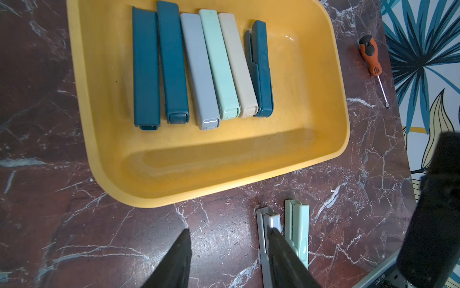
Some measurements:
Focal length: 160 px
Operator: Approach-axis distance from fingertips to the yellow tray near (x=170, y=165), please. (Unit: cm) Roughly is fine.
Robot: 12 cm.
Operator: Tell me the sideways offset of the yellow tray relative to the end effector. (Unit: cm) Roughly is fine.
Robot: 8 cm to the left.
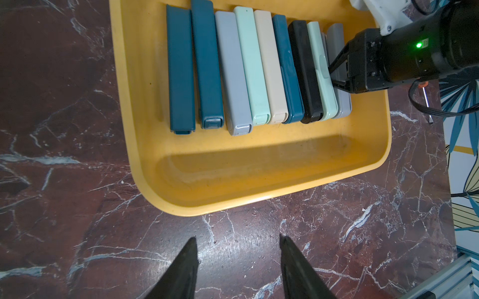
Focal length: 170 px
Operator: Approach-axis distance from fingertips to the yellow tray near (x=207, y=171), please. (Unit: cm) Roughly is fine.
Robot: 12 cm.
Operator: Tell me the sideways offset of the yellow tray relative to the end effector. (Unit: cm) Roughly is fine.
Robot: 4 cm to the left.
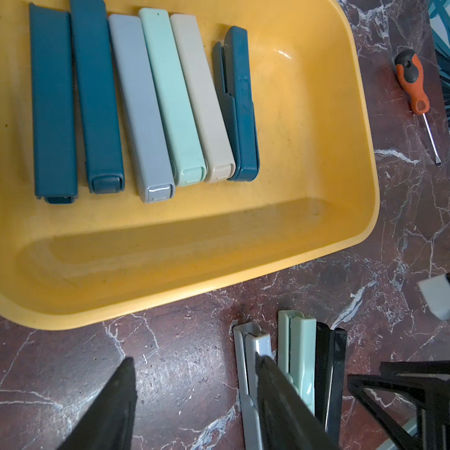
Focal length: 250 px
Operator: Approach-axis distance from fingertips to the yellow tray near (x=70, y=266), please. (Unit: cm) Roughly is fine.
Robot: 11 cm.
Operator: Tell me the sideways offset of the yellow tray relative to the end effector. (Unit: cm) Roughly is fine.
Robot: 10 cm to the left.
